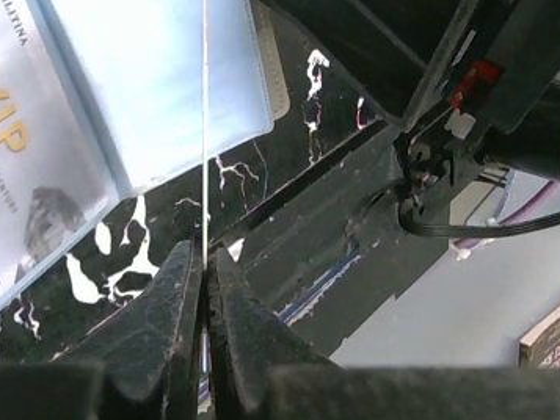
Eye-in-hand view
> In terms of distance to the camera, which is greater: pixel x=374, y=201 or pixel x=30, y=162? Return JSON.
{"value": "pixel x=374, y=201"}
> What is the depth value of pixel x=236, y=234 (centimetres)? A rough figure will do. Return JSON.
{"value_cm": 29}
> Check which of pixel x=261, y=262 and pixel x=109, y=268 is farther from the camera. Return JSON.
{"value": "pixel x=261, y=262"}
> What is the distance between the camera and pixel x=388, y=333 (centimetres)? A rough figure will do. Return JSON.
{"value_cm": 42}
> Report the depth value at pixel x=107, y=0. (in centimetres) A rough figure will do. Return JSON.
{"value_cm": 18}
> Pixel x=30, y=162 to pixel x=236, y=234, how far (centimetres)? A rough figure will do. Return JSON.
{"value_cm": 12}
